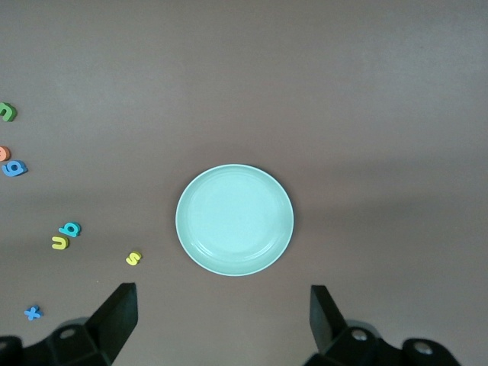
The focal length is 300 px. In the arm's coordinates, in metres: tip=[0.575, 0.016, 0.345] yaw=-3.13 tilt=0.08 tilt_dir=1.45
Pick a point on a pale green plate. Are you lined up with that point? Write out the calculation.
Pale green plate: pixel (234, 220)
Spot straight below the gripper: (239, 180)
Offset right in the image ≈ -0.010 m
Offset up in the image ≈ -0.071 m
Image right, in the arm's axes = (cos(yaw), sin(yaw)) = (cos(-3.13), sin(-3.13)) = (-1.000, -0.012)
Image up, in the arm's axes = (-sin(yaw), cos(yaw)) = (0.012, -1.000)
Move = offset right * image right + offset up * image up = -0.010 * (-1.000, -0.012) + (-0.071) * (0.012, -1.000) = (0.009, 0.071) m
New position = tip + move = (0.575, 0.016) + (0.009, 0.071) = (0.584, 0.087) m
Distance to move = sqrt(0.009^2 + 0.071^2) = 0.072 m
Lined up (within 0.02 m)? 0.072 >= 0.02, so no
